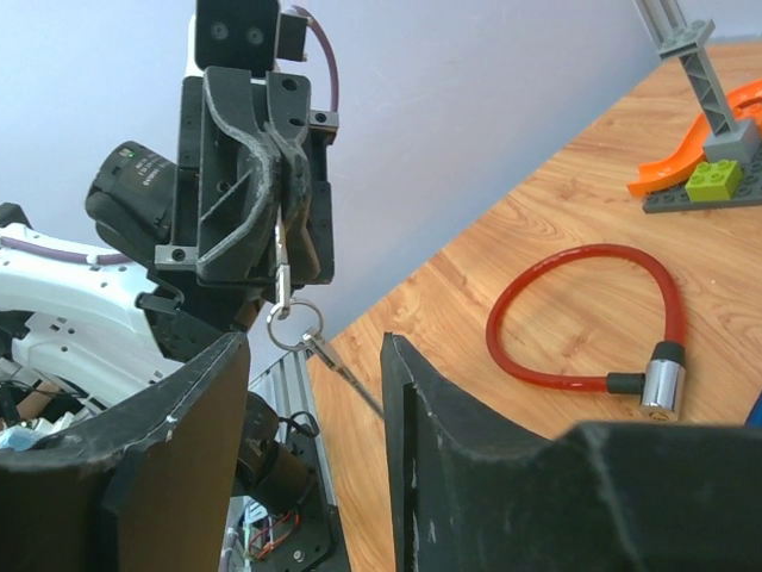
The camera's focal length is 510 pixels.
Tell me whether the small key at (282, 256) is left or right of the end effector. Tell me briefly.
Left, I think.
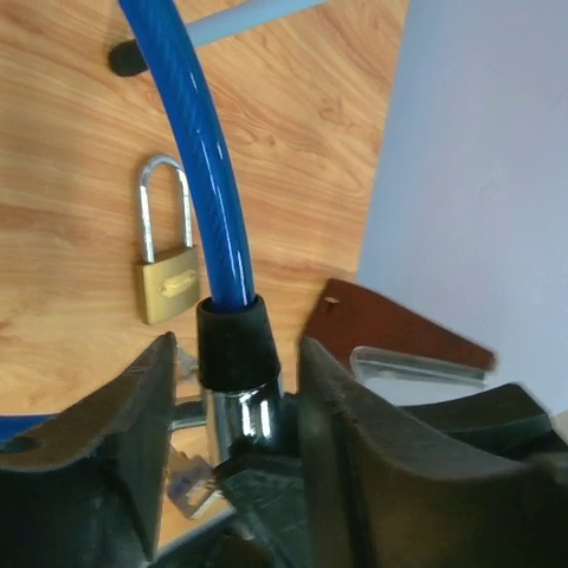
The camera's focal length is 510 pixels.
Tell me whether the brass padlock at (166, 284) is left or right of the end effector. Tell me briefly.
Left, I think.
